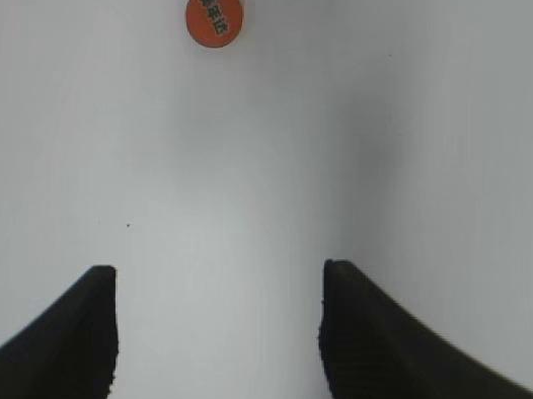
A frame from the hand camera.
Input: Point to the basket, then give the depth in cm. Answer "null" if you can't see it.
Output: null
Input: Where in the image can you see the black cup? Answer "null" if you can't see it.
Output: null
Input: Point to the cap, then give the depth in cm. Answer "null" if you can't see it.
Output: (x=214, y=16), 24.6 centimeters
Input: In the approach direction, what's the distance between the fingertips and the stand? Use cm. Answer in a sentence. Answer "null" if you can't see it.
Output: null
